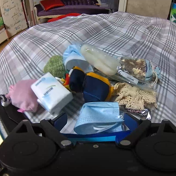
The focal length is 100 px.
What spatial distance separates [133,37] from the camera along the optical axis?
1.255 ft

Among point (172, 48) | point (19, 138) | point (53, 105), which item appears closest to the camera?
point (19, 138)

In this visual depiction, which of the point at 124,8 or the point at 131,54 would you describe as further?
the point at 124,8

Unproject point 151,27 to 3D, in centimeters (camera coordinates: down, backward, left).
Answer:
(-30.6, -36.5, -30.5)

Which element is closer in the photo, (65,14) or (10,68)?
(10,68)

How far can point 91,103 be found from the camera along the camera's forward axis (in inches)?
5.31

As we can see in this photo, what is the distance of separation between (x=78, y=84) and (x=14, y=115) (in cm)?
15.7

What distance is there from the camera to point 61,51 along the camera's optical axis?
33.0cm

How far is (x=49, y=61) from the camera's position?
235 mm

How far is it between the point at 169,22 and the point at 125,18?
0.280m

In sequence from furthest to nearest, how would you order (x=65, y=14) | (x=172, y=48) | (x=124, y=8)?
1. (x=65, y=14)
2. (x=124, y=8)
3. (x=172, y=48)

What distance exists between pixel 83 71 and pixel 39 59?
0.674 feet

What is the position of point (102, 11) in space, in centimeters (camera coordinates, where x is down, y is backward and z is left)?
(-89.2, -93.4, -14.4)

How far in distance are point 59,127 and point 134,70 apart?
18.5 centimetres

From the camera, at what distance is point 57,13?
1.229m

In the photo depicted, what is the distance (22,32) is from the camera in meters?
0.454

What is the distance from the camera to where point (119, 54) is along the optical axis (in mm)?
289

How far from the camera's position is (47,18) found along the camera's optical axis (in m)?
1.587

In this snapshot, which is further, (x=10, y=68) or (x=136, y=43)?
(x=136, y=43)

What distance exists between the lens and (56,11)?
1.214 meters

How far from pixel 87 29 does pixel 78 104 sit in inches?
12.70

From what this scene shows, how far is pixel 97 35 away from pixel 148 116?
1.177 feet

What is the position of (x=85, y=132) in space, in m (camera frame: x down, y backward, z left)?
(0.056, -0.117, 0.003)
